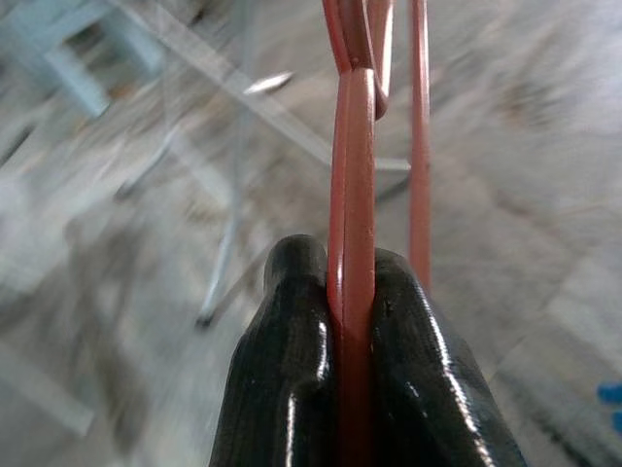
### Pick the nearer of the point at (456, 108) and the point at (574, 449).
The point at (574, 449), it seems.

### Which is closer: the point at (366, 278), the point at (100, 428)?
The point at (366, 278) is closest.

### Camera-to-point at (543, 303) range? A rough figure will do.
The camera is 73 centimetres from the point at (543, 303).

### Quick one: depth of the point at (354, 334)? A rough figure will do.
About 7 centimetres from the camera.

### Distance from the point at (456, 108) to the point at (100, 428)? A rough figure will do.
They're about 109 centimetres apart.

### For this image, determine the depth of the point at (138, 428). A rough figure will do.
It's 77 centimetres away.

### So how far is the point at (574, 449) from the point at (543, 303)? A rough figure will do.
Straight line: 24 centimetres.

